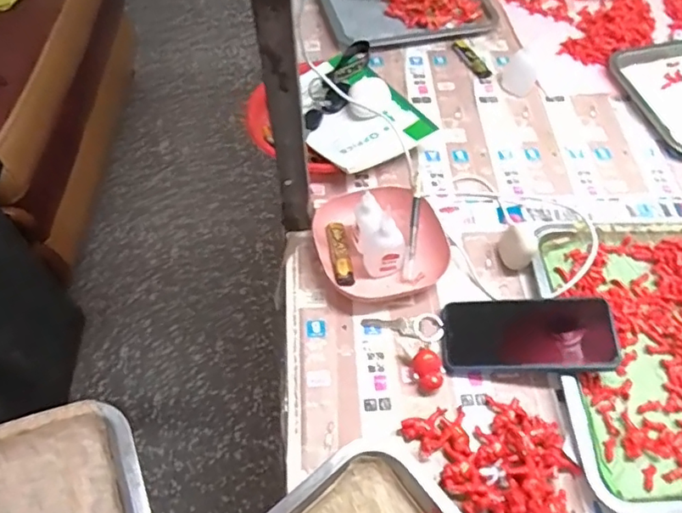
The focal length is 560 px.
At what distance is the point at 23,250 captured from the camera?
1167 millimetres

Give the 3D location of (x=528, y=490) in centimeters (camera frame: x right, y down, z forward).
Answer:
(15.6, 19.4, 46.2)

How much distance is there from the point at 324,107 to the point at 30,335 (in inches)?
33.78

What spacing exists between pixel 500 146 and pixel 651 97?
9.57 inches

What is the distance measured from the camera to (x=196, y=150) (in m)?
1.676

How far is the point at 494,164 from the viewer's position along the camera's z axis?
27.78 inches

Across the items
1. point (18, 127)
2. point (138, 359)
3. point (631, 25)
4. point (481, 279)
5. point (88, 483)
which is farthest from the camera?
point (138, 359)

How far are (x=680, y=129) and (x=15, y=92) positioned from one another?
1143 millimetres

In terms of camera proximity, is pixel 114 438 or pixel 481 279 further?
pixel 481 279

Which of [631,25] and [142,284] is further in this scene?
[142,284]

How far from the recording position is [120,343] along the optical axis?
130.3 cm

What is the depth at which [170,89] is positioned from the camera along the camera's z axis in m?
1.848

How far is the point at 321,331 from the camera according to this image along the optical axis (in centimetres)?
57.4

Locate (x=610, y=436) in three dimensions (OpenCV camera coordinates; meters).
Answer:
(0.250, 0.167, 0.518)

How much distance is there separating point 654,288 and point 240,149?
1.275m

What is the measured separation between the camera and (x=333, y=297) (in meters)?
0.593

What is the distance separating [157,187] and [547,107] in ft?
3.796

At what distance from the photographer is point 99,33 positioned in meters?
1.493

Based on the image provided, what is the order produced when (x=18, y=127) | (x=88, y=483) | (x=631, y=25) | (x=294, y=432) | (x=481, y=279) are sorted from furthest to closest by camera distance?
1. (x=18, y=127)
2. (x=631, y=25)
3. (x=481, y=279)
4. (x=294, y=432)
5. (x=88, y=483)

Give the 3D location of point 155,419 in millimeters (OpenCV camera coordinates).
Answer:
(-403, 353, 1212)

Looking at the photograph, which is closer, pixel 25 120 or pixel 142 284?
pixel 25 120

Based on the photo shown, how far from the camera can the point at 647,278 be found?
2.014 ft

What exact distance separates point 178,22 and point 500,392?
200.2 cm
